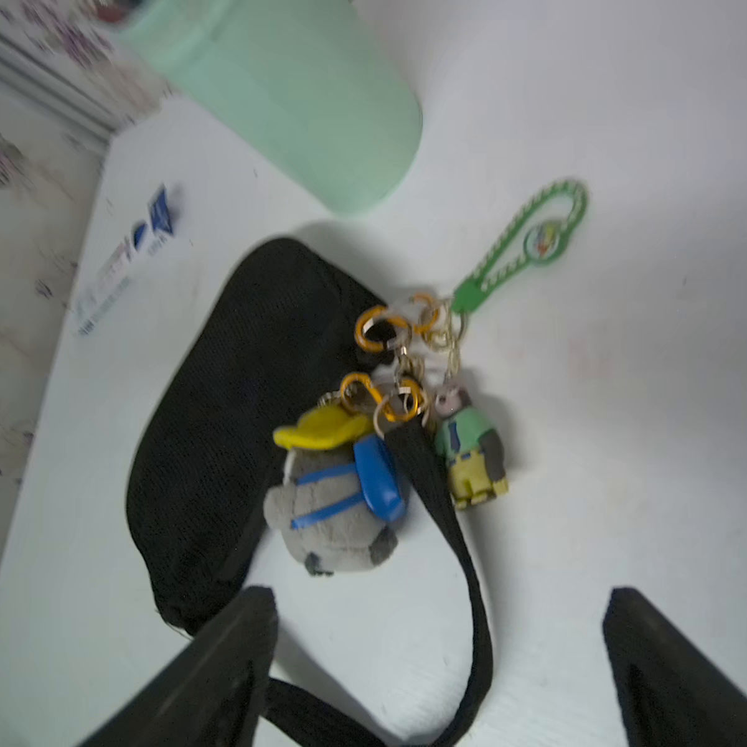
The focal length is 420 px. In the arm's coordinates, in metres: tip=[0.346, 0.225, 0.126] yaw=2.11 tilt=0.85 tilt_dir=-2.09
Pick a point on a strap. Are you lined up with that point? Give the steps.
Strap: at (300, 714)
Spot straight below the gripper: (558, 547)
Error right in the image ~ -0.139 m
Error up in the image ~ -0.088 m
Image right, in the arm's axes = (cos(yaw), sin(yaw)) = (cos(2.11), sin(2.11)) = (-0.513, 0.858)
Image up, in the arm's axes = (-sin(yaw), cos(yaw)) = (-0.858, -0.513)
Move = error right * image right + error up * image up = -0.139 * (-0.513, 0.858) + (-0.088) * (-0.858, -0.513) = (0.147, -0.074) m
Goal = tip + move = (0.346, 0.225) + (0.147, -0.074) = (0.493, 0.151) m
Distance to move = sqrt(0.147**2 + (-0.074)**2) = 0.165 m
Lined up (within 0.02 m)? 0.165 >= 0.02, so no
